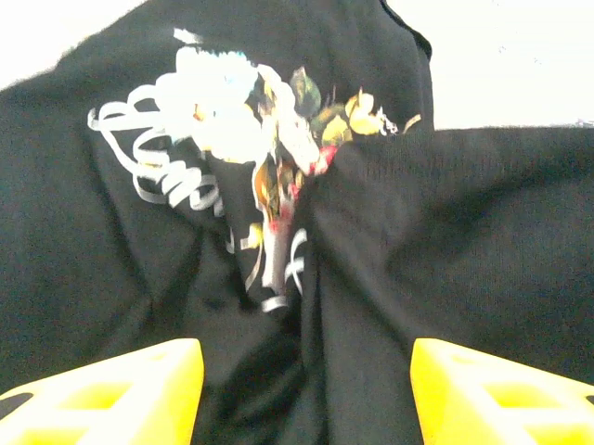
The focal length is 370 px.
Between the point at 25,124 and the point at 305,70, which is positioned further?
the point at 305,70

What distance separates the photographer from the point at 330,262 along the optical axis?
15.7 centimetres

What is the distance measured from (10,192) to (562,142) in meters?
0.236

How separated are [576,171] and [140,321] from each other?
20.4 cm

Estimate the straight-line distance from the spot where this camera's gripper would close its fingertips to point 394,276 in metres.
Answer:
0.068

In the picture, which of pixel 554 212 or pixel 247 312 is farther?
pixel 247 312

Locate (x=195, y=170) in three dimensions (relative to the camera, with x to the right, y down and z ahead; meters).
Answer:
(-0.053, -0.027, 0.183)

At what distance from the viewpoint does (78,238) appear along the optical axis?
184 mm

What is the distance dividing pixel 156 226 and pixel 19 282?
6.7 cm

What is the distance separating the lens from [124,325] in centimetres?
18.6

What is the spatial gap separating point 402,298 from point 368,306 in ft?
0.046

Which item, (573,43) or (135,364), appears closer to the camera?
(135,364)

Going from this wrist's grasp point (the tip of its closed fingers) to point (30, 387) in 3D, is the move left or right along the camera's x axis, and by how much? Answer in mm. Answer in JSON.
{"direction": "left", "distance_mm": 52}

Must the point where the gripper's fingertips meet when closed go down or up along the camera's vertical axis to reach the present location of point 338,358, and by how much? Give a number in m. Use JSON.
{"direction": "down", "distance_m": 0.021}

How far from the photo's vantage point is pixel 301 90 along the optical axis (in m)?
0.305

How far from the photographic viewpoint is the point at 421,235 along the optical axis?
0.144 metres

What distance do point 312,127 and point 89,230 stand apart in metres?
0.183

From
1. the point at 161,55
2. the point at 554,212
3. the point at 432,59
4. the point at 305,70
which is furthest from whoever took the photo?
the point at 432,59

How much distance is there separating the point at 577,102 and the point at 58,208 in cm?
69.0

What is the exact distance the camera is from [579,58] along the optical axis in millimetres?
533

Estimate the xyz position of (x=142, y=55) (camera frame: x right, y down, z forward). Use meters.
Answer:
(-0.083, -0.088, 0.189)

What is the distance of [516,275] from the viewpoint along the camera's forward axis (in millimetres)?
132

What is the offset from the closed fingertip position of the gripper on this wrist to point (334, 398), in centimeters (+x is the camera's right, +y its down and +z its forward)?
(1.2, 3.6, 5.3)

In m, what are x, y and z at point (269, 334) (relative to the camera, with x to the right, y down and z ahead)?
(-0.016, 0.054, 0.178)

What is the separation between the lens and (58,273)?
0.176 metres

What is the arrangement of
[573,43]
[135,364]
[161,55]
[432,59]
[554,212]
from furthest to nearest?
[573,43] → [432,59] → [161,55] → [554,212] → [135,364]

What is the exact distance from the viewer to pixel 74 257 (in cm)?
18.1
